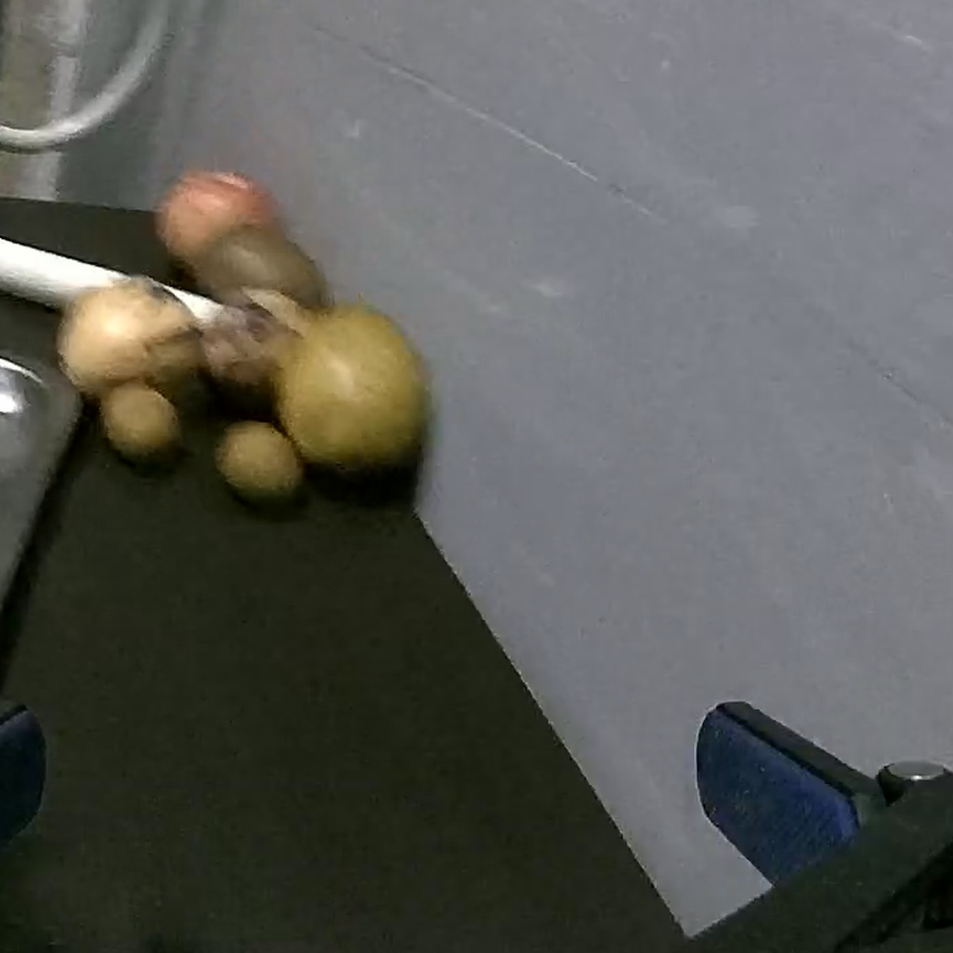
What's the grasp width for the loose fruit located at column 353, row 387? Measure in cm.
About 5.4 cm
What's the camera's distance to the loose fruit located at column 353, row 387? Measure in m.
About 0.355 m
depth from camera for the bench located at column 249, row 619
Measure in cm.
About 30.2 cm
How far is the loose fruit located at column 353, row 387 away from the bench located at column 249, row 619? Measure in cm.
About 9.6 cm
